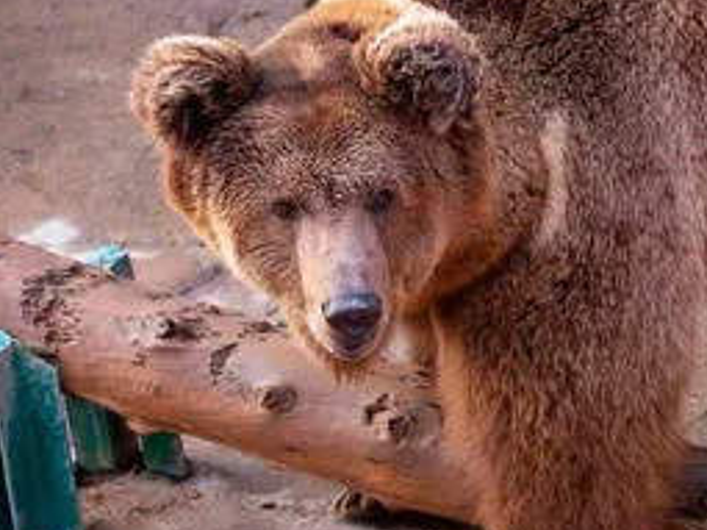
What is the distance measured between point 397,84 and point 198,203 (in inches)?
19.9

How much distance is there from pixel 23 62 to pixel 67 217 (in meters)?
1.26

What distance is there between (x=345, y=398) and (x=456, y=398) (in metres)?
0.42

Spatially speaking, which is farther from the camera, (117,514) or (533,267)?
(117,514)

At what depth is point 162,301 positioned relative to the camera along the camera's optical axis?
5.09 metres

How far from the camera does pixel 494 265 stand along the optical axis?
14.4 feet

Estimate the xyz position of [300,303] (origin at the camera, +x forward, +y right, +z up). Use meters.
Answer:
(4.28, -0.10, -0.07)

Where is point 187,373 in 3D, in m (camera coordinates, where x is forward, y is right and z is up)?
(4.94, -0.37, -0.24)

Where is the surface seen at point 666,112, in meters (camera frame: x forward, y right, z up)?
(4.51, 0.64, 0.31)

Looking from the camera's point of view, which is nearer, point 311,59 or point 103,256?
point 311,59

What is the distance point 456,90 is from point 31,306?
1.35 metres

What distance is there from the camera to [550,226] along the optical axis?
438 centimetres

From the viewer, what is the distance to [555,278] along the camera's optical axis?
4382 millimetres

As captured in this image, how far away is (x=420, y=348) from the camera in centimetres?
488

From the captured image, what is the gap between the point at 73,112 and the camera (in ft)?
24.6

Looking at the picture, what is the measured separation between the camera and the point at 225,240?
4.36 metres

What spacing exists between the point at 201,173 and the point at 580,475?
0.95 m

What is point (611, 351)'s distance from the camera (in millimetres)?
4388

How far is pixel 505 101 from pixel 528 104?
5cm

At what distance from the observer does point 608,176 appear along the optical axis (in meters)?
4.43

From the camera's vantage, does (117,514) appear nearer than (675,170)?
No
